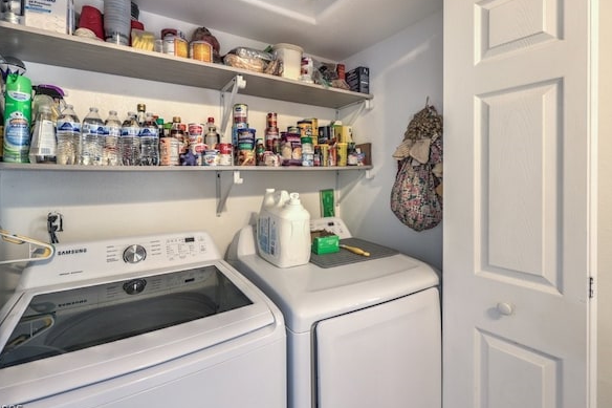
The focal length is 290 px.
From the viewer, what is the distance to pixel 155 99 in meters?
1.50

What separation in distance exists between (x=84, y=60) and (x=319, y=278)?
4.59 feet

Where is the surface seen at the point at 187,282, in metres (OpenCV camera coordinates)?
(-0.51, 0.34, 1.23)

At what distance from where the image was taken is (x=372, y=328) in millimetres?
1123

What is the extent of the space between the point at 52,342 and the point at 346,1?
1.79 meters

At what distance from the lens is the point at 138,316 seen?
971 mm

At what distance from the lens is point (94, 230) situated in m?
1.39

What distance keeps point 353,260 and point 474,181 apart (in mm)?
640

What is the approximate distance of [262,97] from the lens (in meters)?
1.84

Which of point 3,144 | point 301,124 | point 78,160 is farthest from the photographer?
point 301,124

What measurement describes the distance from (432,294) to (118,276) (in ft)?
4.52

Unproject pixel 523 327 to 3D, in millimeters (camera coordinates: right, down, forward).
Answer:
(788, 448, 1074)

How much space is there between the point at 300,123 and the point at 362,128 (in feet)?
1.62

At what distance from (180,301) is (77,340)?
34cm

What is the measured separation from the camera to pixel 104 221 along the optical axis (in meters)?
1.41

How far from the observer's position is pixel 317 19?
1.58 m

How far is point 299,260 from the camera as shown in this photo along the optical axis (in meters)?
1.37

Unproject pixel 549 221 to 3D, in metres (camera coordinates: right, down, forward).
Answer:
(0.83, 0.06, 1.00)

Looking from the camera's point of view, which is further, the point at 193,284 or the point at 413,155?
the point at 413,155

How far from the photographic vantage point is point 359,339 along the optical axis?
1094 mm

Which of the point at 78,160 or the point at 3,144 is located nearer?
the point at 3,144

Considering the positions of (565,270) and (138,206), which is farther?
(138,206)

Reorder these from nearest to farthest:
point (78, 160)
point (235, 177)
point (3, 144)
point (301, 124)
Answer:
point (3, 144)
point (78, 160)
point (235, 177)
point (301, 124)
